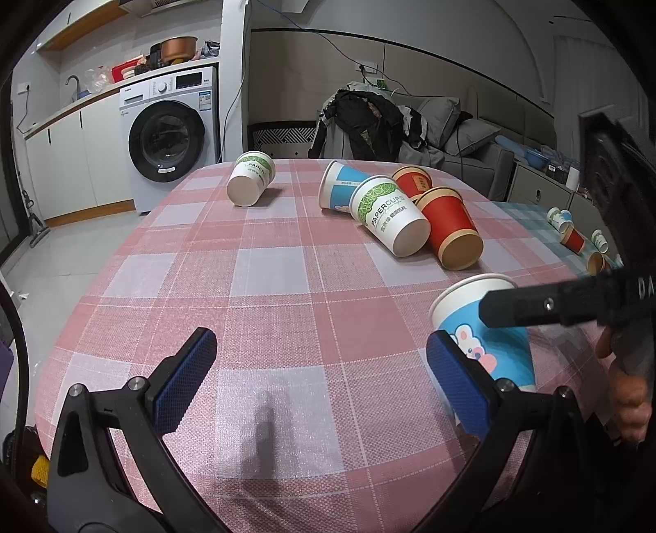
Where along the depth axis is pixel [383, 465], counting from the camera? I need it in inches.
4.2
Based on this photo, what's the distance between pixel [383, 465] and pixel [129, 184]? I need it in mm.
1828
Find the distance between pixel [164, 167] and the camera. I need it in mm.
1180
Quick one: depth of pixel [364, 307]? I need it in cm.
21.5
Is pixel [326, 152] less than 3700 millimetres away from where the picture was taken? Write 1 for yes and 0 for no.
1
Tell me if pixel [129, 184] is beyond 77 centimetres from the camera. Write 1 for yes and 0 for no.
1
